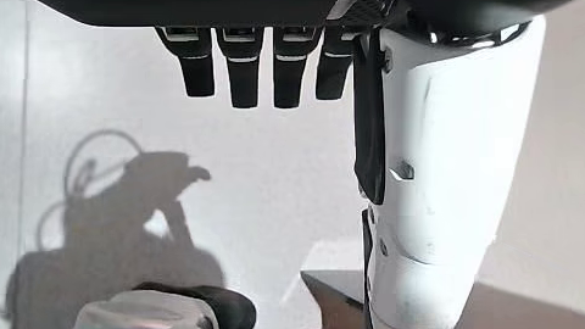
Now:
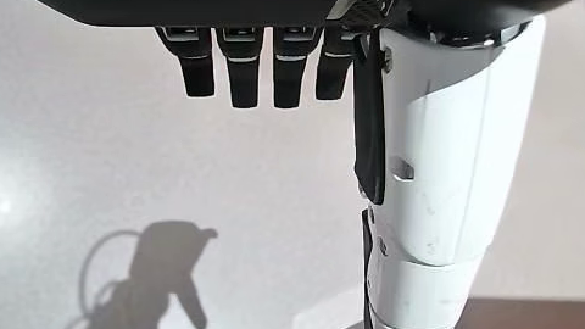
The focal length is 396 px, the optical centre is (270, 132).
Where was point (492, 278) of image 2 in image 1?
[508, 281]
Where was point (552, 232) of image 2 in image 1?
[583, 264]
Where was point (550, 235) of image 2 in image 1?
[579, 266]
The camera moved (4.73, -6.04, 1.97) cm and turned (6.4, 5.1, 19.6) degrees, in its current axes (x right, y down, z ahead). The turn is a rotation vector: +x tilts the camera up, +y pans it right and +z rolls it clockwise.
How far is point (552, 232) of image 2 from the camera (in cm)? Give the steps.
Same point in image 1: (583, 264)
Lens distortion: small
Corrected for the turn = (583, 264) rotated by (-6.4, -5.1, -19.6) degrees = (569, 199)
Parallax in y = 199 - 232 = -33 px
Pixels from centre = 199 - 132 = 67 px
Depth = (focal length * move down - pixels from centre * move ahead) / parallax = (396 * (-6.04) - 67 * 1.97) / (-33) = (-2391.84 - 131.99) / (-33) = -2523.83 / (-33) = 76.5 cm
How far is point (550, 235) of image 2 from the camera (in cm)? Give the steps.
Same point in image 1: (579, 266)
Lens distortion: small
Corrected for the turn = (579, 266) rotated by (-6.4, -5.1, -19.6) degrees = (566, 202)
Parallax in y = 202 - 235 = -33 px
Pixels from centre = 202 - 132 = 70 px
Depth = (focal length * move down - pixels from centre * move ahead) / parallax = (396 * (-6.04) - 70 * 1.97) / (-33) = (-2391.84 - 137.9) / (-33) = -2529.74 / (-33) = 76.7 cm
